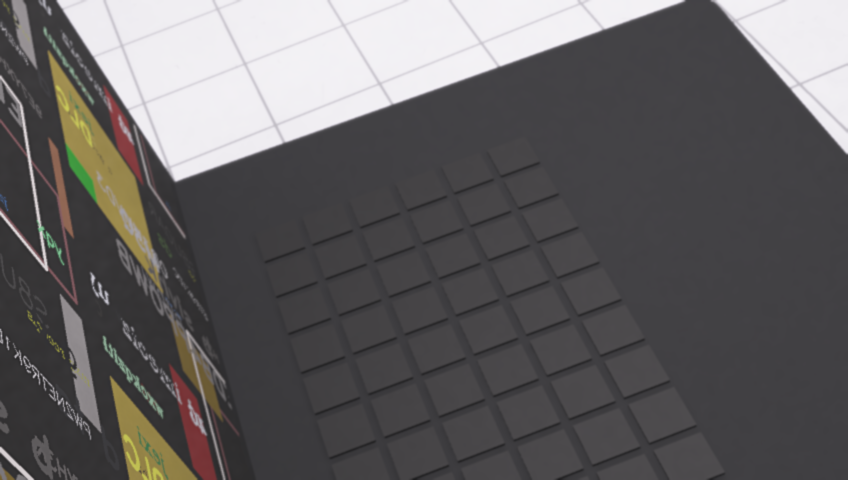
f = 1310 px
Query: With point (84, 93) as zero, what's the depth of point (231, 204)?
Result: 0.082 m
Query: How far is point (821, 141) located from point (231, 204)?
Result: 0.226 m
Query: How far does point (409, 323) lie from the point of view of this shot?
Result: 0.455 m
